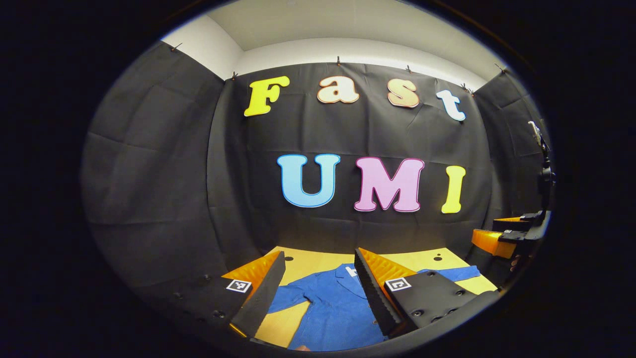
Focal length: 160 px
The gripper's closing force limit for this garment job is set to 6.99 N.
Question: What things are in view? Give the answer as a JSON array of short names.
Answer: ["colourful letters", "black curtain", "blue garment", "yellow table", "gripper fingers", "black and white square markers"]

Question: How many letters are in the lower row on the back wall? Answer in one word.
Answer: Three

Question: Work out how far the yellow table at 308,261 is from the camera's viewpoint. (Unit: centimeters)
Answer: 75.5

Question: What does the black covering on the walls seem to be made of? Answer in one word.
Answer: Fabric

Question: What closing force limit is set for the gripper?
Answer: 6.99 N

